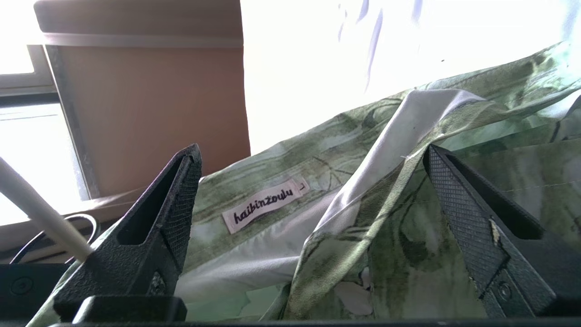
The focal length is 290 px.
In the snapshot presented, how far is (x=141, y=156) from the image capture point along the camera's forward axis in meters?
1.254

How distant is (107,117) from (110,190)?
31.2 cm

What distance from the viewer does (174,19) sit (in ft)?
3.948

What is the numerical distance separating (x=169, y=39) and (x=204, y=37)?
14.6 cm

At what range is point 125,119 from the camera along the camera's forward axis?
1.187m

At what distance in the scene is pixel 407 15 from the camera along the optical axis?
12.09 inches

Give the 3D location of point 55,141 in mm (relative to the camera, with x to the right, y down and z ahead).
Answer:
(-935, -91, 1143)

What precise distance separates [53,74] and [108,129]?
259 mm

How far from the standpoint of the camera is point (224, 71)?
1340 millimetres

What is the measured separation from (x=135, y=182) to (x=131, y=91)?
39.0 centimetres

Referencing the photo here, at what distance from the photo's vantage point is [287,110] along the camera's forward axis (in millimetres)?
567

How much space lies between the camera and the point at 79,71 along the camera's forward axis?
3.524 feet

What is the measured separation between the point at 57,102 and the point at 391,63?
1.289 metres

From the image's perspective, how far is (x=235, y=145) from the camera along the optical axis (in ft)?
4.783

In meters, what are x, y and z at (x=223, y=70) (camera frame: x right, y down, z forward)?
(-0.307, -0.438, 1.339)

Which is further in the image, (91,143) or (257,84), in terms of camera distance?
(91,143)

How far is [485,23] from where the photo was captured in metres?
0.238

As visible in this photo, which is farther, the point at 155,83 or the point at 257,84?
the point at 155,83

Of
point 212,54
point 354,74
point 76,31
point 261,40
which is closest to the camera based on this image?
point 354,74

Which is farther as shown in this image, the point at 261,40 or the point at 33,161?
the point at 33,161

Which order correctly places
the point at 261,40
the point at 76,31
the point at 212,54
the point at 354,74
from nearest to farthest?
the point at 354,74 < the point at 261,40 < the point at 76,31 < the point at 212,54

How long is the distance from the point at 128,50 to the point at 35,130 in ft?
1.540

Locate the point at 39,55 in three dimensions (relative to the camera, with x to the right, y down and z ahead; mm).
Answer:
(-921, -403, 1054)
